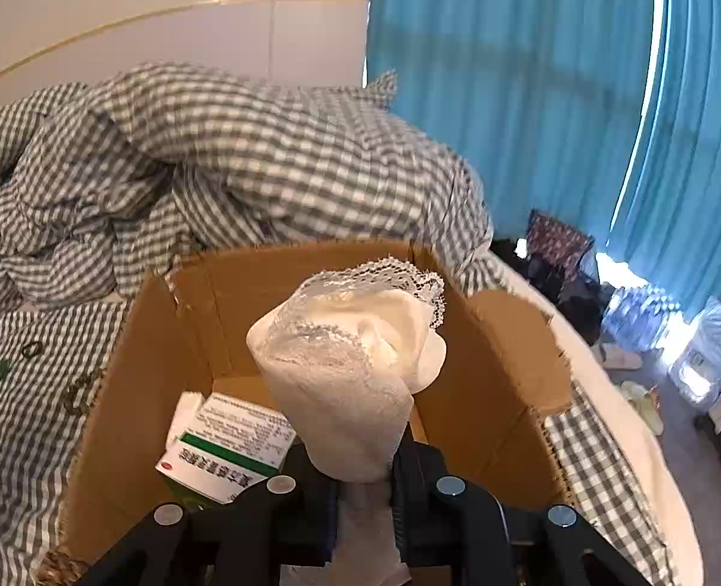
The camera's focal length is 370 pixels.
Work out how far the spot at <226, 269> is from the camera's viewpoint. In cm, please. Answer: 31.6 centimetres
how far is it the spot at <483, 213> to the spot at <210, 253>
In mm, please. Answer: 360 millimetres
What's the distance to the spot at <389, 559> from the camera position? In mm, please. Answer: 98 millimetres
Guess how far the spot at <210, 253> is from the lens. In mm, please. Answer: 306 millimetres
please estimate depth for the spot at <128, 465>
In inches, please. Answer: 7.1 inches
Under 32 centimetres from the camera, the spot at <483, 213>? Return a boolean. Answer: False
